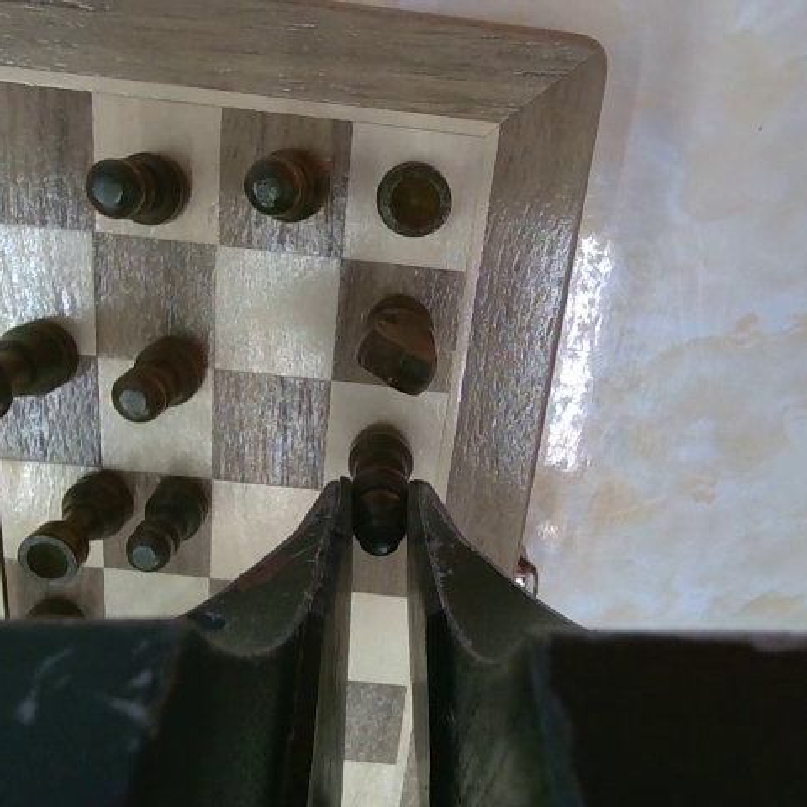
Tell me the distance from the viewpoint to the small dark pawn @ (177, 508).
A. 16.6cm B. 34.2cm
A
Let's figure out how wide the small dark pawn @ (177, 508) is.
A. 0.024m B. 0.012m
B
